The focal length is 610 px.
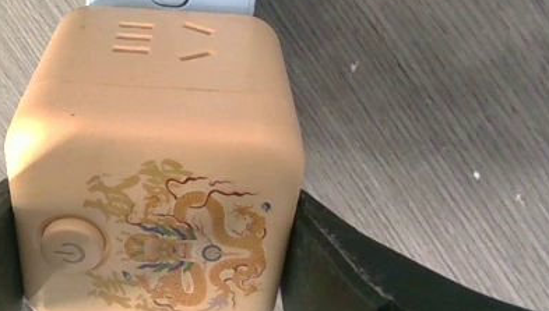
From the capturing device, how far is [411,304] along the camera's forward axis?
0.080 meters

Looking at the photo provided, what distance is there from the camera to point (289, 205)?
0.379 ft

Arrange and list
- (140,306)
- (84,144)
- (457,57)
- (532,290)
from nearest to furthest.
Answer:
(84,144) → (140,306) → (457,57) → (532,290)

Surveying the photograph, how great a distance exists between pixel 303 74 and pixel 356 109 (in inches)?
0.74

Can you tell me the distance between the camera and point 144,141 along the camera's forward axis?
0.345ft

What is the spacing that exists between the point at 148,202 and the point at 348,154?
9.4 centimetres

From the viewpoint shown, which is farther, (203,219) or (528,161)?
(528,161)

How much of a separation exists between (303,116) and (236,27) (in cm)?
6.0

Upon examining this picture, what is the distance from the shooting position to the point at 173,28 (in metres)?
0.134

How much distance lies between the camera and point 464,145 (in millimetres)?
178

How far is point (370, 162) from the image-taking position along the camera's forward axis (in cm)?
19.2

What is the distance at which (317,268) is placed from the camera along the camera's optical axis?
10.9cm

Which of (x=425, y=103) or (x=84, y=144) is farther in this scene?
(x=425, y=103)

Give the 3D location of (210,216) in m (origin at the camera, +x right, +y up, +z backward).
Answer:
(-0.012, -0.012, -0.114)

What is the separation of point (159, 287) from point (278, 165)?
38 millimetres

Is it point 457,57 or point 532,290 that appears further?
point 532,290

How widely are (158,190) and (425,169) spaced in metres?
0.099

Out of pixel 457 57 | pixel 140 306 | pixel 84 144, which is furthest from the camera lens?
pixel 457 57

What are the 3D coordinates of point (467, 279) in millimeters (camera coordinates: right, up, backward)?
(57, -37, -197)

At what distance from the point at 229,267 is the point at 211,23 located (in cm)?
5.6

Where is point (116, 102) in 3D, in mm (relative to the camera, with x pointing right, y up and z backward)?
(-29, 10, -108)

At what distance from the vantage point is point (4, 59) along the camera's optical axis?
0.776ft

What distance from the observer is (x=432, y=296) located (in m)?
0.083
